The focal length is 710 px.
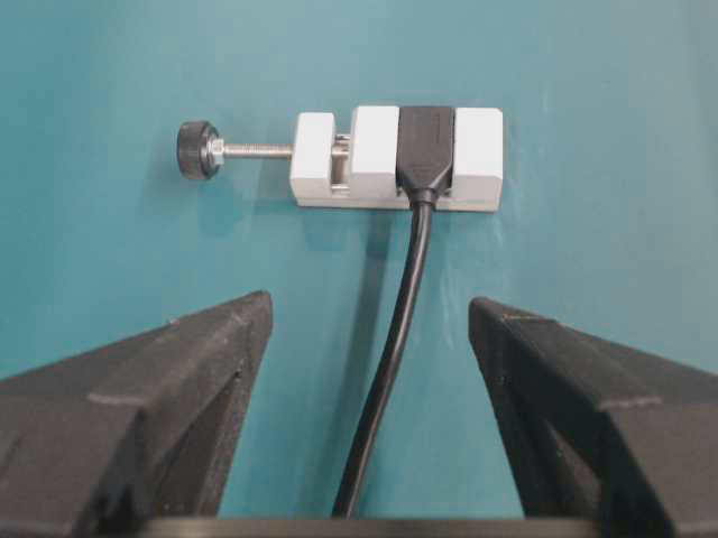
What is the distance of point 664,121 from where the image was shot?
0.779ft

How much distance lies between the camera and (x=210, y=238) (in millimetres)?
234

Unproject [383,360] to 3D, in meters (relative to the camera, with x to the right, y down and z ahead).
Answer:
(0.010, 0.026, 0.195)

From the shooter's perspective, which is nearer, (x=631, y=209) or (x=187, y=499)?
(x=187, y=499)

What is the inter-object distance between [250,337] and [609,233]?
130 millimetres

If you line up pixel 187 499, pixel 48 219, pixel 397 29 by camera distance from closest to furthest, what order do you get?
pixel 187 499 → pixel 48 219 → pixel 397 29

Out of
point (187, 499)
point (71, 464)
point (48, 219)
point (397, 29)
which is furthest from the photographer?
point (397, 29)

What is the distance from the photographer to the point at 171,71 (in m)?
0.27

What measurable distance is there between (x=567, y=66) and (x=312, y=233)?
10.9 centimetres

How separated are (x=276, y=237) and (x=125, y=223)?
52 millimetres

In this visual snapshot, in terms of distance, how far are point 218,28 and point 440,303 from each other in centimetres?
14.2

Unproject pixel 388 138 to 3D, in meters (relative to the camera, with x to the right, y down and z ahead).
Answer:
(0.012, -0.038, 0.216)

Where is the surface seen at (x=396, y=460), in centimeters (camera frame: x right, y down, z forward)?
(1.4, 5.4, 19.8)

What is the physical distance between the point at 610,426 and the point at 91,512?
6.7 centimetres

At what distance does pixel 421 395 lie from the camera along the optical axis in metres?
0.20

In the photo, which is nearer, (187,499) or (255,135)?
(187,499)

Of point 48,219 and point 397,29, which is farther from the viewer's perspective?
point 397,29

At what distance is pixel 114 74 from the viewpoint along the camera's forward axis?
0.27 m

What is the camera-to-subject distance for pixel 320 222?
0.23 metres

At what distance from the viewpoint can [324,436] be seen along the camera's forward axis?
7.97 inches

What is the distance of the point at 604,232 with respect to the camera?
0.22m

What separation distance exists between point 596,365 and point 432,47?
0.18m

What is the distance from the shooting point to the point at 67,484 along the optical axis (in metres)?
0.09
